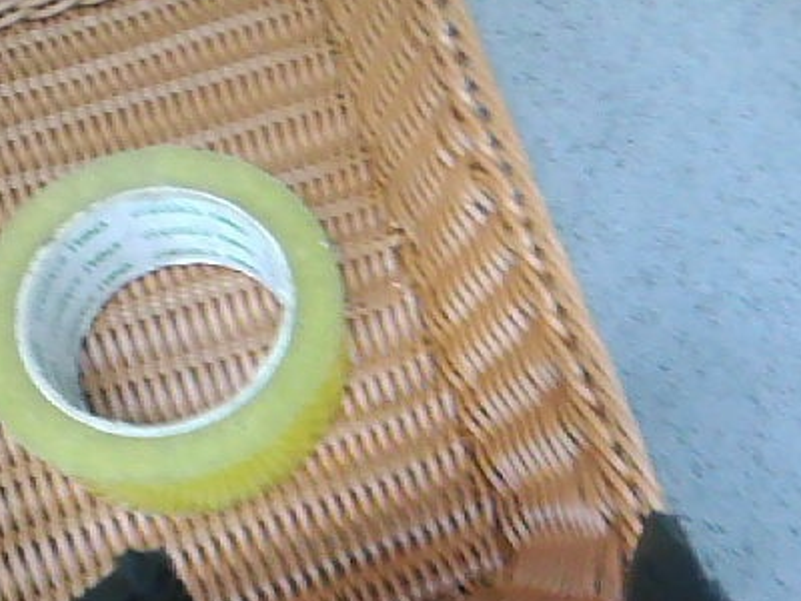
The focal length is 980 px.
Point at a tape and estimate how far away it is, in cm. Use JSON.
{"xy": [141, 211], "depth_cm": 31.3}
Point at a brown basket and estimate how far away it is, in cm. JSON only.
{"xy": [417, 593], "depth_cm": 32.1}
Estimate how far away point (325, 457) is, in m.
0.336
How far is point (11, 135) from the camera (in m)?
0.372
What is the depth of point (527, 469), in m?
0.317
